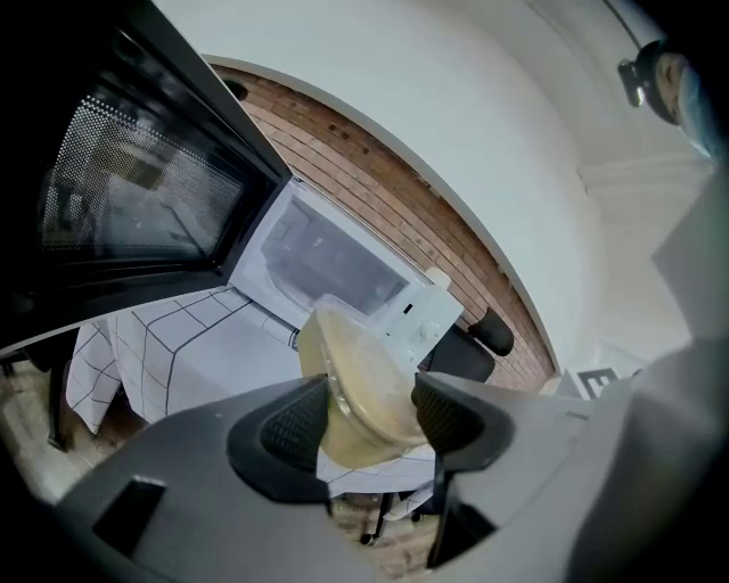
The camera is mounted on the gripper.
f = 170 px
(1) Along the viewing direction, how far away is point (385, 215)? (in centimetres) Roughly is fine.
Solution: Around 73 centimetres.
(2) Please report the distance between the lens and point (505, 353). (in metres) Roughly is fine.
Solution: Its depth is about 0.79 metres.
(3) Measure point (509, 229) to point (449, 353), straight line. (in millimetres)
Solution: I get 714 millimetres.
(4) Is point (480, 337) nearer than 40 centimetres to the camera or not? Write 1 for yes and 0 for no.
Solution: 0
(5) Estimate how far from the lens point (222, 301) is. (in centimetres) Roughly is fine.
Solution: It's 26 centimetres away.
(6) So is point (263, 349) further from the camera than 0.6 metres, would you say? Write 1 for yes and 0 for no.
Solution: 0
